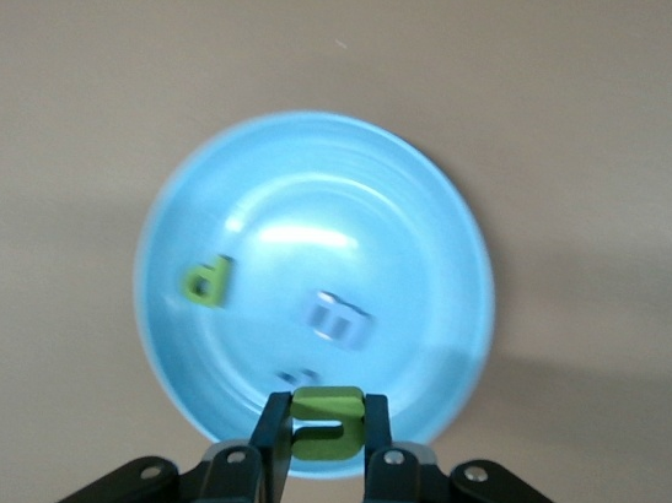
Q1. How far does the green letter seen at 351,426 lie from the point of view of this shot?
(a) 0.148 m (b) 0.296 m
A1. (a)

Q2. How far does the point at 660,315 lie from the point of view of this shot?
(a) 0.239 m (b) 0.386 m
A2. (a)

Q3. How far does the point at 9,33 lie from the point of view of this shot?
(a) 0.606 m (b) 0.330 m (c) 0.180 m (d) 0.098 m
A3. (b)

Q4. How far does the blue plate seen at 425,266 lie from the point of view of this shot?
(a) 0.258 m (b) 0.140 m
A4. (a)

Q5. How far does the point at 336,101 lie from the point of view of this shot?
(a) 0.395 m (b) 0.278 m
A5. (b)

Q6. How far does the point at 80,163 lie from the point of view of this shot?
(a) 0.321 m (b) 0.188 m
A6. (a)

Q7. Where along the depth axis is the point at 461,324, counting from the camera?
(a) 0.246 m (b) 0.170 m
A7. (a)

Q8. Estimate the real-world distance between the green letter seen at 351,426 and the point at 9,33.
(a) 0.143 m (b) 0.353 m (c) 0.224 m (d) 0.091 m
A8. (b)

